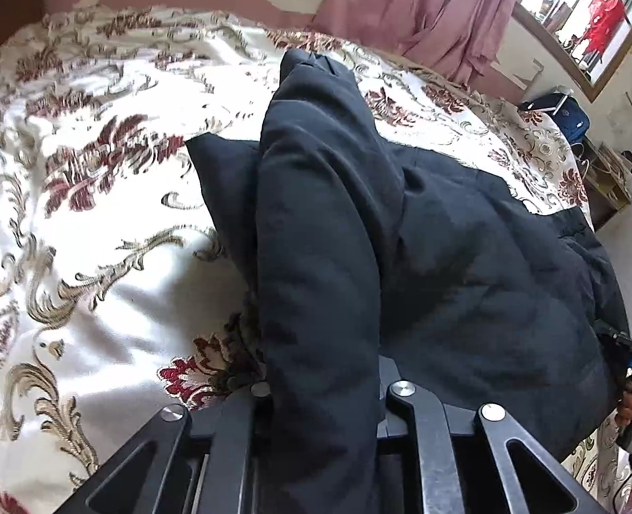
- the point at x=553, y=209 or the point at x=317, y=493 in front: The point at x=317, y=493.
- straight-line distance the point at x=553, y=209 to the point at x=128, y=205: 42.3 inches.
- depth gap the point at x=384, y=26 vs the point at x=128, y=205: 21.9 inches.
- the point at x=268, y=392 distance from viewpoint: 3.3 inches.
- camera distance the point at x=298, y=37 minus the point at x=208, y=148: 17.9 inches.
